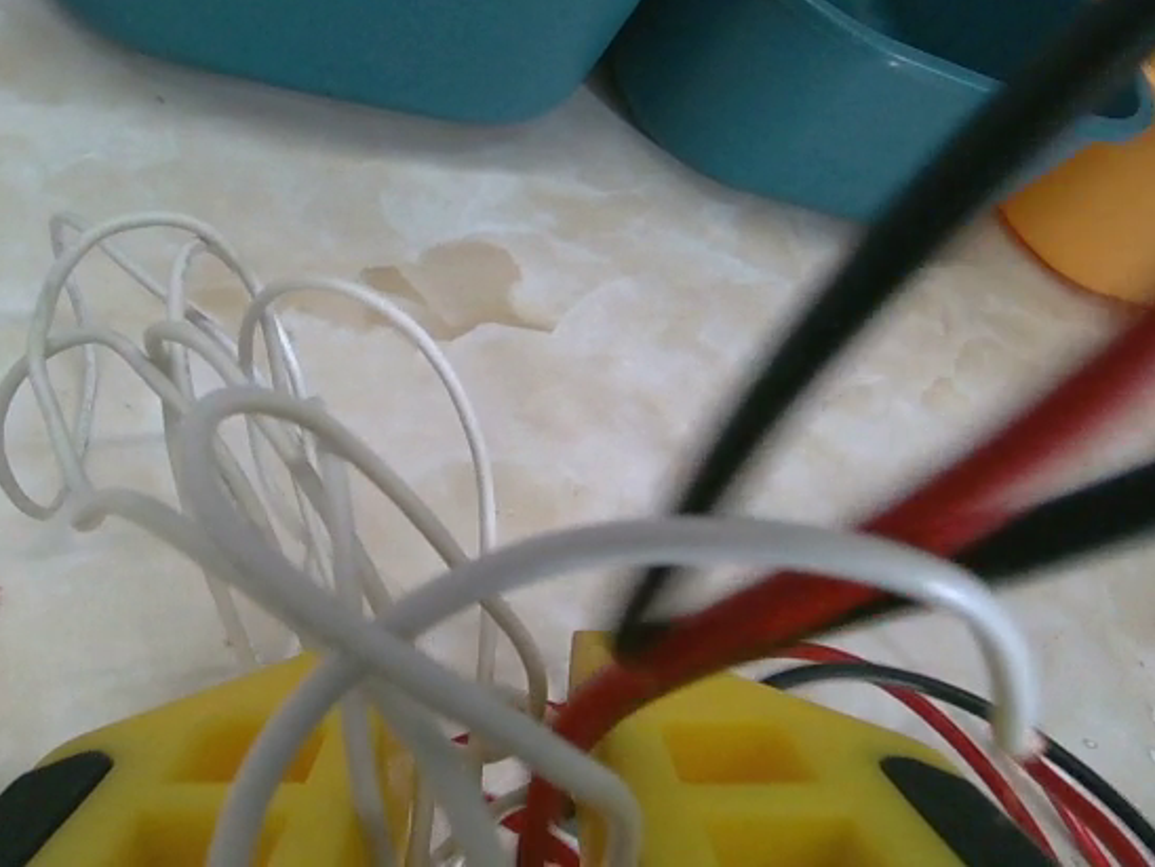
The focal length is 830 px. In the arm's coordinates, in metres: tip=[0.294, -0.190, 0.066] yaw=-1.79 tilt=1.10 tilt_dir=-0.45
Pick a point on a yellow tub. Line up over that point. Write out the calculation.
Yellow tub: at (1099, 218)
Spot straight below the gripper: (494, 670)
Offset right in the picture ≈ 0.229 m
Offset up in the picture ≈ 0.175 m
Picture right, in the arm's axes = (cos(yaw), sin(yaw)) = (cos(-1.79), sin(-1.79)) = (-0.217, -0.976)
Picture up, in the arm's axes = (-sin(yaw), cos(yaw)) = (0.976, -0.217)
Move = offset right × picture right + offset up × picture up = 0.229 × (-0.217, -0.976) + 0.175 × (0.976, -0.217) = (0.121, -0.261) m
Target = tip + move = (0.294, -0.190) + (0.121, -0.261) = (0.415, -0.451) m
Distance to move = √(0.121² + (-0.261)²) = 0.288 m
Lined up before the move (within 0.02 m)? 0.288 ≥ 0.02, so no
